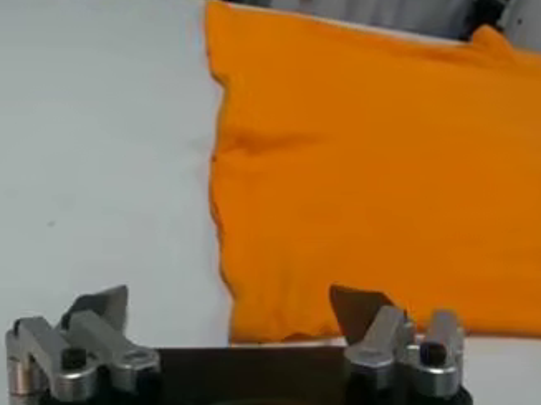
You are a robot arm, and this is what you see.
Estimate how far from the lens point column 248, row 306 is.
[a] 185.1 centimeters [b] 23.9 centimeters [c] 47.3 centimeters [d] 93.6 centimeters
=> b
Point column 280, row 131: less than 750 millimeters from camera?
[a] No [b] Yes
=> b
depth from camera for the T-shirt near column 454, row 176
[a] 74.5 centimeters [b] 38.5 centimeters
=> b
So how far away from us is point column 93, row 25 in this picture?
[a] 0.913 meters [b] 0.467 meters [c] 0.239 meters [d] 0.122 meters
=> b
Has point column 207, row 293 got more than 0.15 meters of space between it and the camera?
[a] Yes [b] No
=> a
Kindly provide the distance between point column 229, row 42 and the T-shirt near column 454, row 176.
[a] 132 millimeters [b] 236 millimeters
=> b
